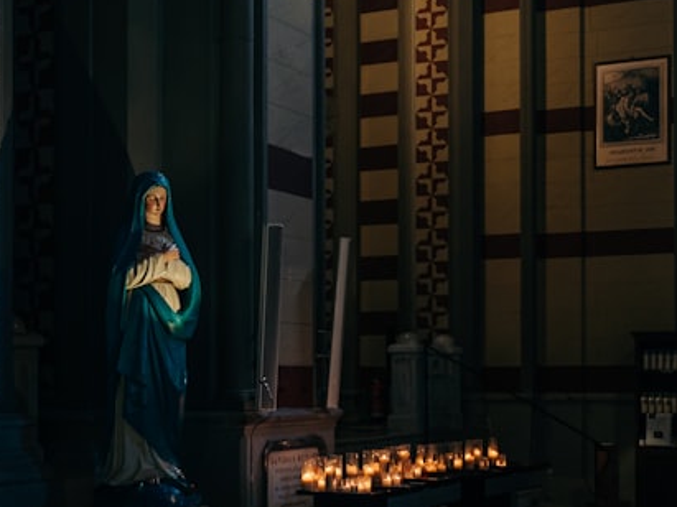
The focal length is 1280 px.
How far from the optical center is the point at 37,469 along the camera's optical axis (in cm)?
679

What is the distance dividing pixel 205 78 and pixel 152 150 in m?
0.55

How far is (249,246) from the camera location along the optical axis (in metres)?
7.55

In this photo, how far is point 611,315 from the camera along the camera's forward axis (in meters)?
13.4

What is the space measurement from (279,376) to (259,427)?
56 cm

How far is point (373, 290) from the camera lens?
47.7ft

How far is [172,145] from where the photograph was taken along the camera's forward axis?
7.70 metres

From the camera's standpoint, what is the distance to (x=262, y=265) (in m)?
7.57

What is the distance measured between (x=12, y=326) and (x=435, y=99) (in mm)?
8143

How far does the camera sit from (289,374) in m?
8.13

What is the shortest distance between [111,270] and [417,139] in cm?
774

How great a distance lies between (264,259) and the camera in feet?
24.7

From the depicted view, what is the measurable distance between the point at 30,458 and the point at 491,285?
788cm

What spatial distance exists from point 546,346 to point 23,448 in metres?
7.83

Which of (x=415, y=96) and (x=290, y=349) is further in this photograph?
(x=415, y=96)

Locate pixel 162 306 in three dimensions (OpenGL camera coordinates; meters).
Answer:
(-0.92, -0.28, -6.60)

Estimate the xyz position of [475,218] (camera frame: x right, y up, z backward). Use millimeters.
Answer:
(1430, 368, -13922)

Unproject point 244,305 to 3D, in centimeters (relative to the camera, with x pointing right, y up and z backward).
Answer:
(-56, -31, -755)

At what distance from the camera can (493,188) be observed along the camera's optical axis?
14041mm
